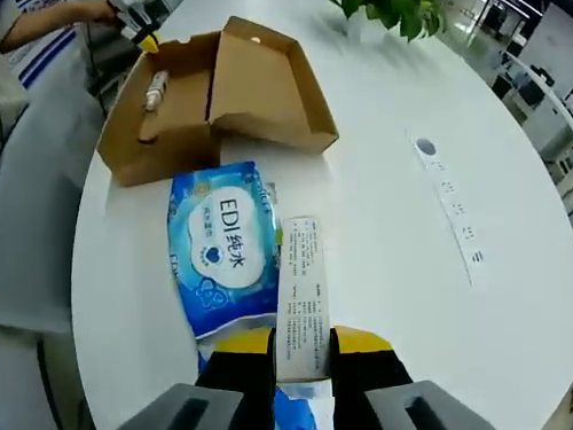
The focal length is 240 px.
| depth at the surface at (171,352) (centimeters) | 21.5 |
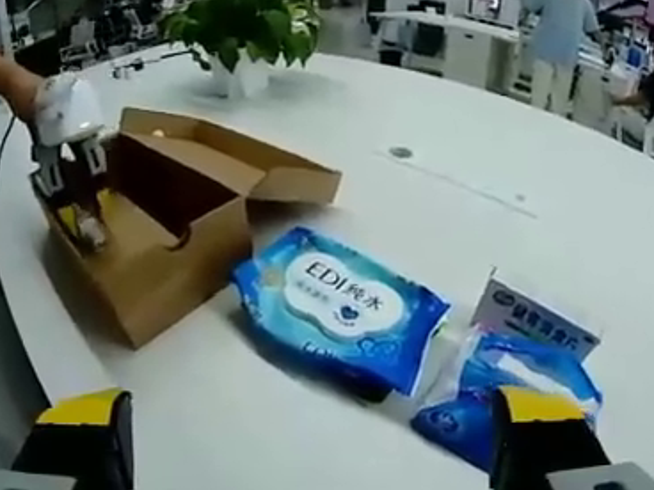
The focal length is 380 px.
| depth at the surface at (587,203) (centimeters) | 51.6 |
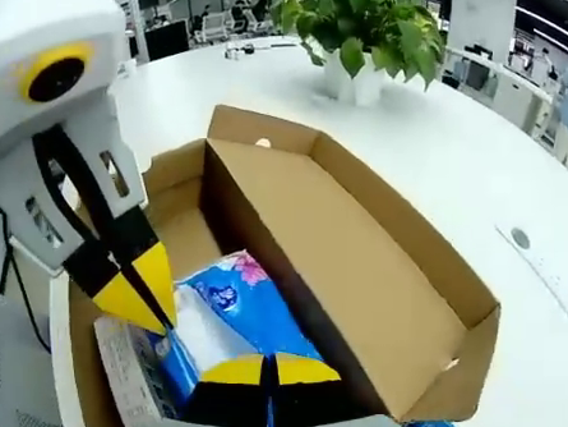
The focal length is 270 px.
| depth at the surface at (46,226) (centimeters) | 8.8 |
